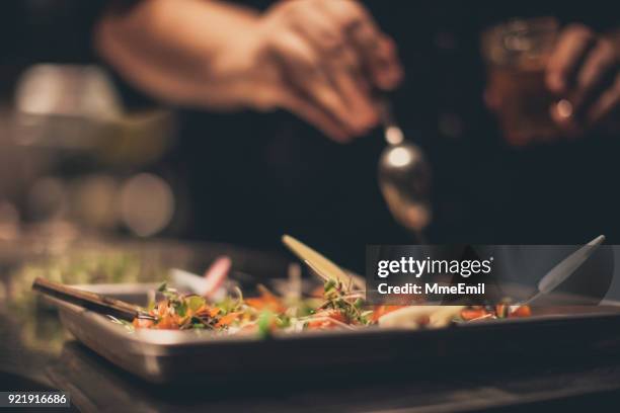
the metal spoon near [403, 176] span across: 1.7 inches
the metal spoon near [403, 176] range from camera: 32.9 inches
